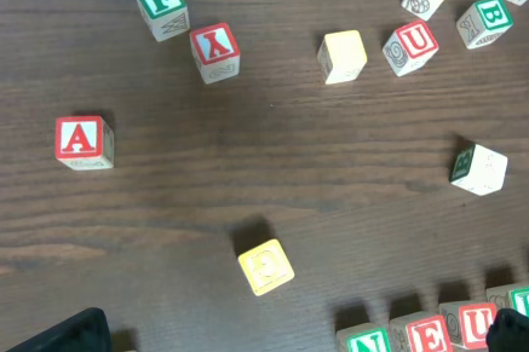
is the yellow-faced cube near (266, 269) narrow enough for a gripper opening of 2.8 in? Yes.
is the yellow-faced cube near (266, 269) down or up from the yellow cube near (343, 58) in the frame down
